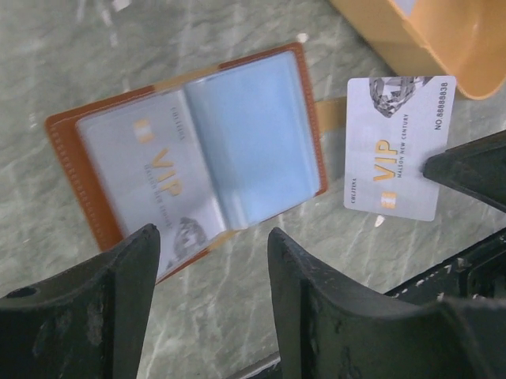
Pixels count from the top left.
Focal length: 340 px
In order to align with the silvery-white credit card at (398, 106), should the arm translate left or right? right
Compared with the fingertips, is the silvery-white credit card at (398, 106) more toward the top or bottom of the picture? top
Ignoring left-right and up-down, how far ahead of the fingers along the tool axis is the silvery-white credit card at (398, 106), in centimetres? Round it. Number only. 7
